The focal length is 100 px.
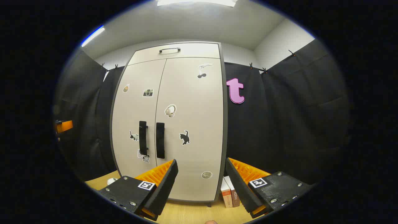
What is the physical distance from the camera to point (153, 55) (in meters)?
0.419

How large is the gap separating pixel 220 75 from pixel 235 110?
41.7cm

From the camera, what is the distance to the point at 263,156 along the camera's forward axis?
661 millimetres

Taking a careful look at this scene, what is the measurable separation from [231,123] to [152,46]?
2.737ft

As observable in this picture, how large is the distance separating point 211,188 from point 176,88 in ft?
1.666

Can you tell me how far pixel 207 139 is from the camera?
0.352 meters

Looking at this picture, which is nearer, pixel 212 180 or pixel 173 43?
pixel 212 180

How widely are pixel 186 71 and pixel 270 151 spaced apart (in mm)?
916

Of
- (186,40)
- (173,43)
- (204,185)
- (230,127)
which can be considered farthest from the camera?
(186,40)

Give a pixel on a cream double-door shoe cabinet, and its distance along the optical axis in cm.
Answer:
(186,93), 38.0 cm

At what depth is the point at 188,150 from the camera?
346 mm

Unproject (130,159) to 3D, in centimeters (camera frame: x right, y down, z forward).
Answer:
(-32.0, 23.6, 33.2)

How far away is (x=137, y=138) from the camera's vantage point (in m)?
0.353

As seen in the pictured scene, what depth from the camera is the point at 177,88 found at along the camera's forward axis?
0.384 metres

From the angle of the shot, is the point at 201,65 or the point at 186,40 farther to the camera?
the point at 186,40

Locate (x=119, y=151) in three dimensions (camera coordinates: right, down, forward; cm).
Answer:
(-38.3, 20.0, 32.8)

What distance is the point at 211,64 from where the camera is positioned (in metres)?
0.405

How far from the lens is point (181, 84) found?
38.7 cm
